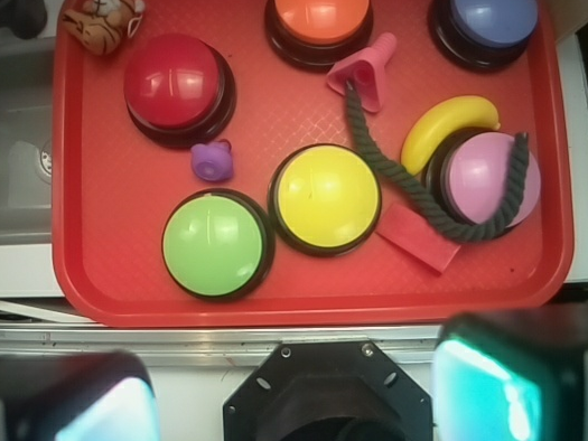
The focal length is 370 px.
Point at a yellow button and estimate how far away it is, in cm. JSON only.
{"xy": [325, 197], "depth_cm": 25.7}
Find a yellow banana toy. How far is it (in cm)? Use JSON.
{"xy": [447, 124], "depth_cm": 26.9}
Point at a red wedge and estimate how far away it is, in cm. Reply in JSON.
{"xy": [420, 238], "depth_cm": 28.1}
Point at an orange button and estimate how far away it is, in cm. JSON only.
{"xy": [320, 9], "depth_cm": 26.1}
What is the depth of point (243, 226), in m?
0.257
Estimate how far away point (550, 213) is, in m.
0.285
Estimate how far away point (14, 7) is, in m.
0.263
